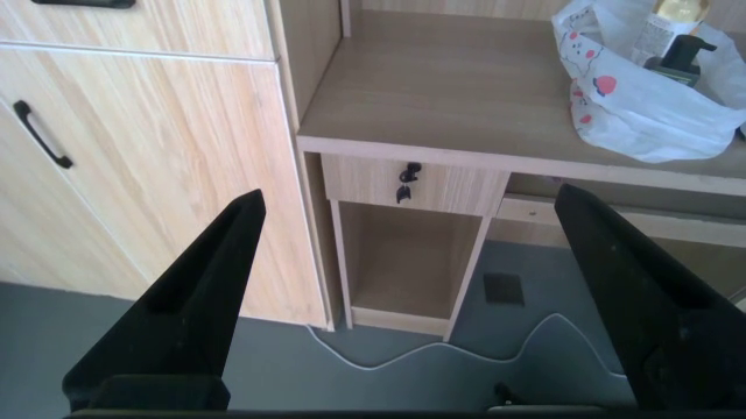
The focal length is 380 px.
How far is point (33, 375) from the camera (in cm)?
100.1
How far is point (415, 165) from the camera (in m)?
0.586
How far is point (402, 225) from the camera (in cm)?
116.6
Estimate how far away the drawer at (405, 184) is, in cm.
61.5
